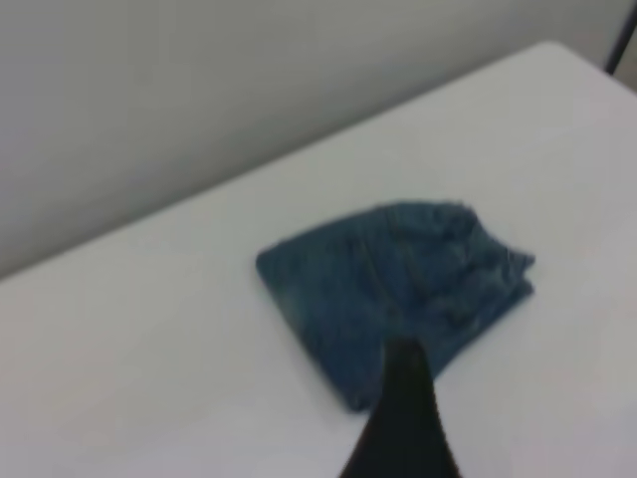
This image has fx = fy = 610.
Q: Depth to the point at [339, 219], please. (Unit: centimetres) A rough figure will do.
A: 77
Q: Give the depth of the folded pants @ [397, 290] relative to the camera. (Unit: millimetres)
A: 719
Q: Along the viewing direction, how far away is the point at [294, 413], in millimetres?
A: 648
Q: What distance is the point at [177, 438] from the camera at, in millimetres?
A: 633
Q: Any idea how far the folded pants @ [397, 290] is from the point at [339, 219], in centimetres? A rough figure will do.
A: 12
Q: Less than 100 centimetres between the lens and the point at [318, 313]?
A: yes
